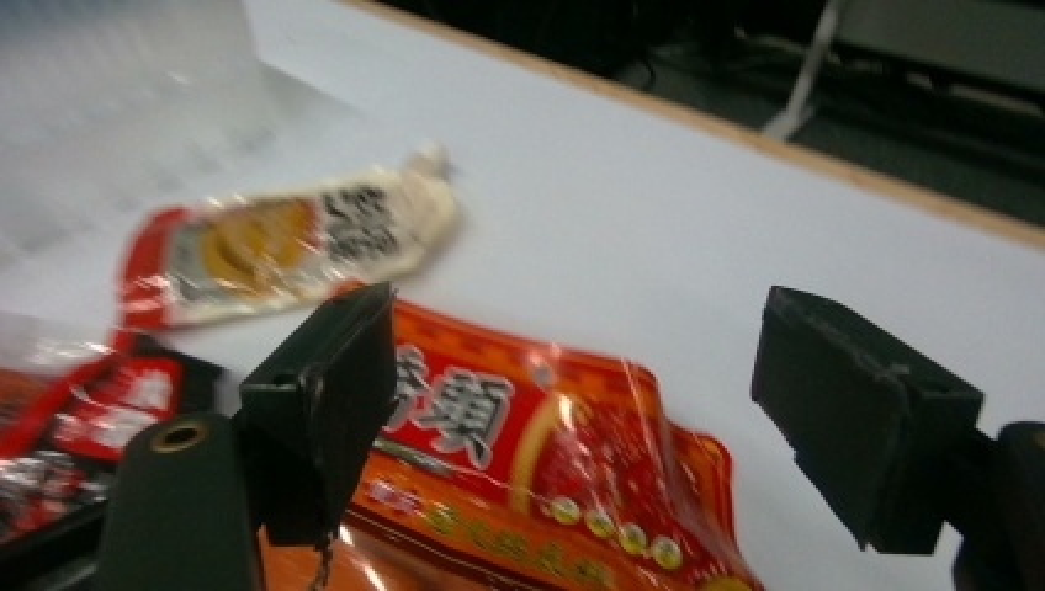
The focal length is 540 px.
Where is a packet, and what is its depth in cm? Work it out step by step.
Location: (255, 252)
Opposite edges: (120, 283), (455, 204)
Size in pixels = sqrt((455 - 120)^2 + (283 - 204)^2) = 344 px
Real size ≈ 16.1 cm
Depth = focal length * real size / size in pixels = 540 * 16.1 / 344 = 25.3 cm
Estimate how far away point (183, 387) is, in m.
0.20
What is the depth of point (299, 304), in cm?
25.2
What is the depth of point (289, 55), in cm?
44.7
